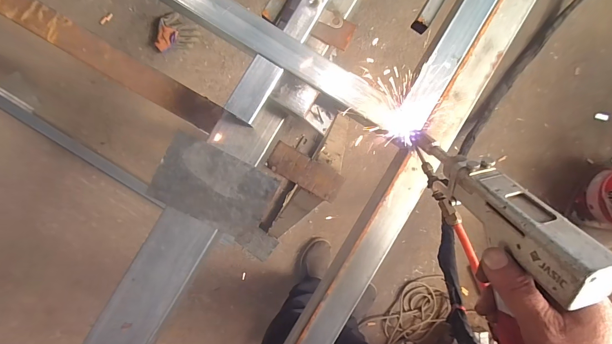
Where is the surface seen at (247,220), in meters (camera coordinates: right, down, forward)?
(-0.082, 0.068, 0.429)

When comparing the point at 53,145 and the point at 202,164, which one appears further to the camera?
the point at 53,145

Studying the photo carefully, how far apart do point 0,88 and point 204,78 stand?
29.11 inches

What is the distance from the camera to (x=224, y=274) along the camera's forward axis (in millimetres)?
1170

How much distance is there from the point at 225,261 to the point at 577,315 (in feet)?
3.589

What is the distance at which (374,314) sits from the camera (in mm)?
1229

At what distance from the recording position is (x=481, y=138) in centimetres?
128.3

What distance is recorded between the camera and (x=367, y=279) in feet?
1.315

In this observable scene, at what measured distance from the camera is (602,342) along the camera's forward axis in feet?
0.666

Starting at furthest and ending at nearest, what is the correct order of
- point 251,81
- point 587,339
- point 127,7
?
point 127,7, point 251,81, point 587,339

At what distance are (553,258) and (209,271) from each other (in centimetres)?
111.8

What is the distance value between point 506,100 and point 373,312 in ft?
3.278

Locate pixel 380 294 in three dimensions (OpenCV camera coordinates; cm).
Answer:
(29.2, 48.3, 121.9)

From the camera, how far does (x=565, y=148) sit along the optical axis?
1.247 metres

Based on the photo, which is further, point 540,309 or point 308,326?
point 308,326

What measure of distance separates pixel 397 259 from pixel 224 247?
2.207 feet

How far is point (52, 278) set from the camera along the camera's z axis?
46.09 inches

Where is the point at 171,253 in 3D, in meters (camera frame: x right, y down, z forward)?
(-0.184, 0.111, 0.422)

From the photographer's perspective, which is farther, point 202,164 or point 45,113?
point 45,113

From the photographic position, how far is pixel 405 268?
1228 mm

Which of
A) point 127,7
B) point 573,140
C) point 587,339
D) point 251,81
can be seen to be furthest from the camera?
point 573,140

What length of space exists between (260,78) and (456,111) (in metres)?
0.258

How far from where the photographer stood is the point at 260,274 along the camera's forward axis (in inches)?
48.05
